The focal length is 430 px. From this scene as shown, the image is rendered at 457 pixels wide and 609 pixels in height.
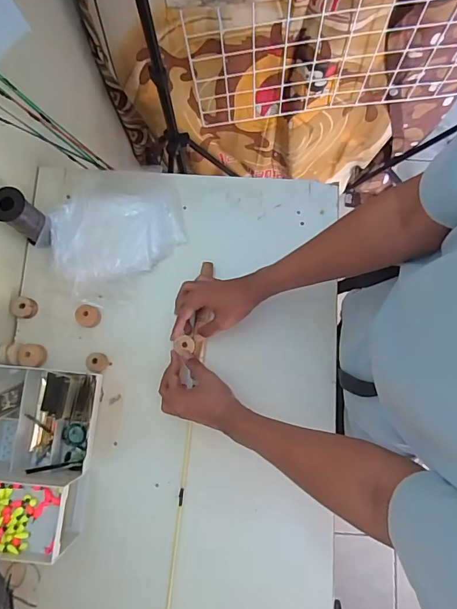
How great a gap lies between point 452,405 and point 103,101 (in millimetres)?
1027

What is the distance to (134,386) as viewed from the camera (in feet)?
2.148

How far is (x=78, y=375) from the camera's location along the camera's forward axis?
24.10 inches

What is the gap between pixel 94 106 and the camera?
1022 millimetres

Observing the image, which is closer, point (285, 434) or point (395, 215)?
point (395, 215)

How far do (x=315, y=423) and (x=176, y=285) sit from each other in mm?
294

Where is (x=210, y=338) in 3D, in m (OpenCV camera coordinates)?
(-0.026, 0.050, 0.639)

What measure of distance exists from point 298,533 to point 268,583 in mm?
79

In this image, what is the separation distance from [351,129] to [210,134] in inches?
14.45

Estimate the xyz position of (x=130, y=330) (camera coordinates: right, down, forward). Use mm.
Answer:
(-152, 40, 662)

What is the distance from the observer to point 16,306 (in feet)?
2.122

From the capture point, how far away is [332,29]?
0.762 metres

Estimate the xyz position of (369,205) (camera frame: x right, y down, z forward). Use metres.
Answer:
(0.144, -0.101, 0.437)

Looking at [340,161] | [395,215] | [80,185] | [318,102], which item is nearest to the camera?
[395,215]

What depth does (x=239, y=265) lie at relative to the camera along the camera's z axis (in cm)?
69.2

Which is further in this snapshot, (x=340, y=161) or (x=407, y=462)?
(x=340, y=161)

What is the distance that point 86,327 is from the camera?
2.145 feet

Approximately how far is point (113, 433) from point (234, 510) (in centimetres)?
21.4

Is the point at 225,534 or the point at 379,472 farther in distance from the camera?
the point at 225,534

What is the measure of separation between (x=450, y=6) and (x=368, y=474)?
0.786 metres

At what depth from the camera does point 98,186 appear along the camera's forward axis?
0.690 metres

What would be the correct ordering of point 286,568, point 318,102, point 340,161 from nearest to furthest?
point 286,568
point 318,102
point 340,161

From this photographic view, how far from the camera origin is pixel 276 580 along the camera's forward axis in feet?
1.956
